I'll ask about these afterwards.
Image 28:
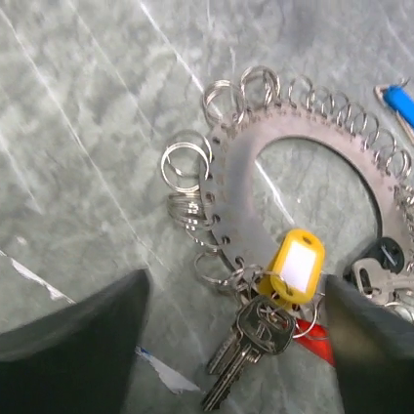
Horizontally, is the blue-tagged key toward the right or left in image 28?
right
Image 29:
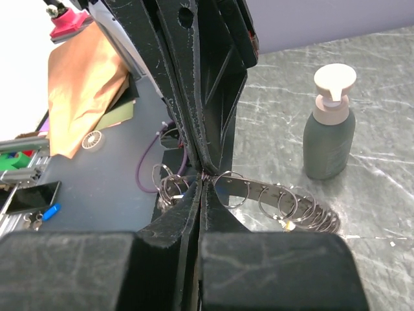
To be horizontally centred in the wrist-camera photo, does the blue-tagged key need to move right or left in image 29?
right
